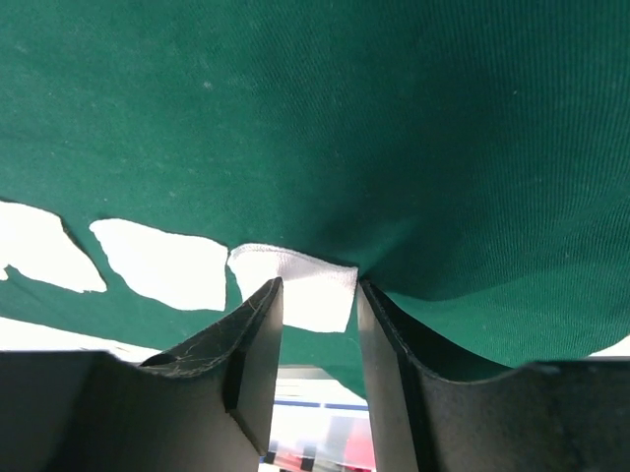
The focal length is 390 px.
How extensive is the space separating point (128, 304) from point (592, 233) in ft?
0.709

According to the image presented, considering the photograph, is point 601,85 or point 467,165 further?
point 467,165

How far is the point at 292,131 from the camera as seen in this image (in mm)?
89

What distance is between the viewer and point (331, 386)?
0.295m

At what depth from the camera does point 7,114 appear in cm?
10.4

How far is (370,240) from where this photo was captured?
0.394 feet

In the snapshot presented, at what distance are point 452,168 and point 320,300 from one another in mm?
88

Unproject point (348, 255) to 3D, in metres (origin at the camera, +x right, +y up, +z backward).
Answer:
(0.009, -0.004, -0.130)

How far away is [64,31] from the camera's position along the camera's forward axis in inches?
3.12

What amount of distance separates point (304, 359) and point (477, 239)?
0.159 m

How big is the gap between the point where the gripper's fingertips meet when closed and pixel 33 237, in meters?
0.126

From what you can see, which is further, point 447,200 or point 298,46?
point 447,200

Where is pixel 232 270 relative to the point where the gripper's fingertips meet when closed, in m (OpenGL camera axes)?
(-0.034, 0.006, -0.005)

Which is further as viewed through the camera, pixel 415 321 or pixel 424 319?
pixel 424 319

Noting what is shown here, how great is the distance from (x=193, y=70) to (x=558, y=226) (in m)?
0.095

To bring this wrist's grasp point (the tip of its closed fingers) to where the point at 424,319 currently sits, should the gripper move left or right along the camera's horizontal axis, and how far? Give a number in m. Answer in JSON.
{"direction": "right", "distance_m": 0.043}

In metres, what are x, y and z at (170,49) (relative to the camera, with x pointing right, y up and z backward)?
(-0.031, 0.039, -0.077)

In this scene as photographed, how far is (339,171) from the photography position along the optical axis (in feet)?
0.320

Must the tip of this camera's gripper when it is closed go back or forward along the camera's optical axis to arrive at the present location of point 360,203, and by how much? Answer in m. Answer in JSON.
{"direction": "back", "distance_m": 0.043}

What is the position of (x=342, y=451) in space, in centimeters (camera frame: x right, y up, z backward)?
(3.0, -33.3, -61.0)

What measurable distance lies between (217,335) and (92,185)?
73mm

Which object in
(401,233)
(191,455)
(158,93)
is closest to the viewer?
(191,455)

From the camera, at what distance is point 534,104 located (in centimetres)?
7.2

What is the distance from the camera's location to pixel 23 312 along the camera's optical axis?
0.279 m

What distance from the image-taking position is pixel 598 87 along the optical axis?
0.067 m

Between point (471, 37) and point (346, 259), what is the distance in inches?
3.15

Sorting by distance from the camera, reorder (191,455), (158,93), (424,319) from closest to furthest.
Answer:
(191,455)
(158,93)
(424,319)
